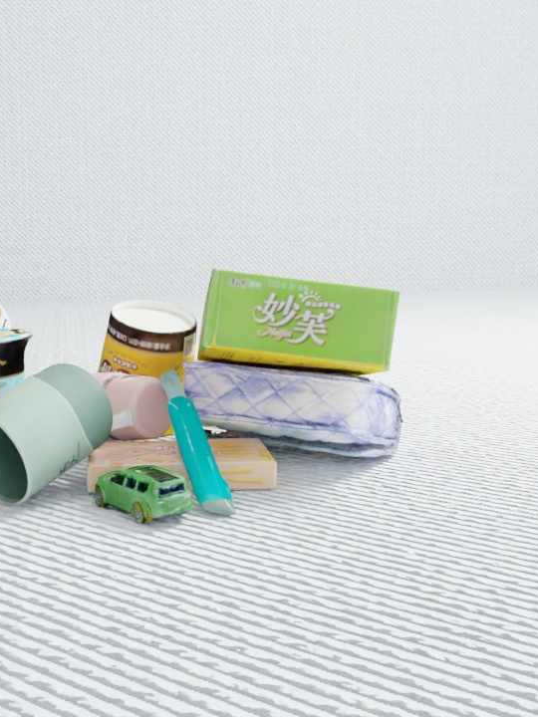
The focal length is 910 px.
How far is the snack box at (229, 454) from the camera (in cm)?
78.8
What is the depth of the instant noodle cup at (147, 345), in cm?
98.0
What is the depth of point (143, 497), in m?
0.682
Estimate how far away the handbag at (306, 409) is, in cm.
86.8
